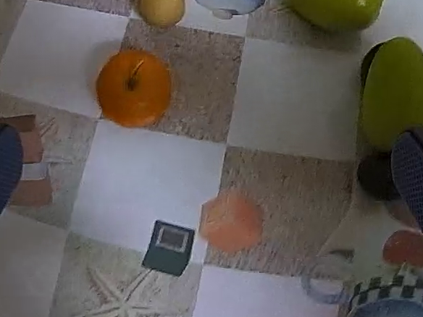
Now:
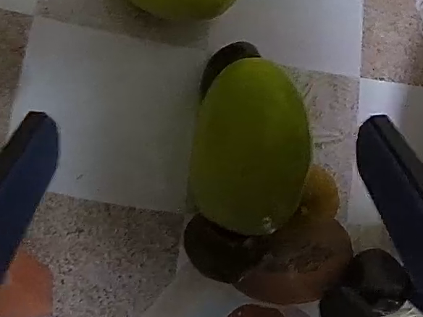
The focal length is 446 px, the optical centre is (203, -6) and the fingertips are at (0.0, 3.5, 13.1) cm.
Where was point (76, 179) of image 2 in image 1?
[280, 141]
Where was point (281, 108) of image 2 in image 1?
[421, 72]
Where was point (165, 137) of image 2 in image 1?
[338, 111]
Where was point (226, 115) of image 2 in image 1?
[385, 75]
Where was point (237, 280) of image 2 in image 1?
[394, 212]
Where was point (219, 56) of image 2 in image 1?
[370, 54]
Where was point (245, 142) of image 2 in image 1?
[399, 95]
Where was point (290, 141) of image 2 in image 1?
out of view
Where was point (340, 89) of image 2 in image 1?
out of view
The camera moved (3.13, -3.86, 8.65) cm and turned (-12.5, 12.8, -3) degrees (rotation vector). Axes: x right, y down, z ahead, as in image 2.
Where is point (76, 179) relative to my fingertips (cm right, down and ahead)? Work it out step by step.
Same point in image 1: (280, 141)
Lens distortion: noticeable, but triangulation still works here
Corrected for the turn = (280, 141) rotated by (12.5, -12.8, 3) degrees = (173, 39)
Disparity in y = 39 − 179 = -140 px
Pixels from centre = 39 − (-6) = 45 px
Depth = (focal length × move down − pixels from centre × move ahead) ÷ disparity = (446 × (-3.86) − 45 × 8.65) ÷ (-140) = (-1721.56 − 389.25) ÷ (-140) = -2110.81 ÷ (-140) = 15.1 cm
Right of the camera ≈ -4.7 cm
Down from the camera ≈ 6.9 cm
Offset = (right, down, depth) − fingertips = (-4.7, 6.9, 15.1) − (0.0, 3.5, 13.1) = (-4.7, 3.4, 2.0) cm
Is that point where the fingertips would close? no
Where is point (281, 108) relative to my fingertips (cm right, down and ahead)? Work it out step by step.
Same point in image 1: (421, 72)
Lens distortion: noticeable, but triangulation still works here
Corrected for the turn = (421, 72) rotated by (12.5, -12.8, 3) degrees = (304, -21)
Disparity in y = -21 − 108 = -129 px
Pixels from centre = -21 − (-6) = -15 px
Depth = (focal length × move down − pixels from centre × move ahead) ÷ disparity = (446 × (-3.86) − (-15) × 8.65) ÷ (-129) = (-1721.56 − (-129.75)) ÷ (-129) = -1591.81 ÷ (-129) = 12.3 cm
Right of the camera = (x − centre x) × depth ÷ focal length = (281 − 203) × 12.3 ÷ 446 = 2.2 cm
Down from the camera = (y − centre y) × depth ÷ focal length = (108 − (-6)) × 12.3 ÷ 446 = 3.1 cm
Offset = (right, down, depth) − fingertips = (2.2, 3.1, 12.3) − (0.0, 3.5, 13.1) = (2.2, -0.4, -0.8) cm
Is that point where the fingertips would close? maybe
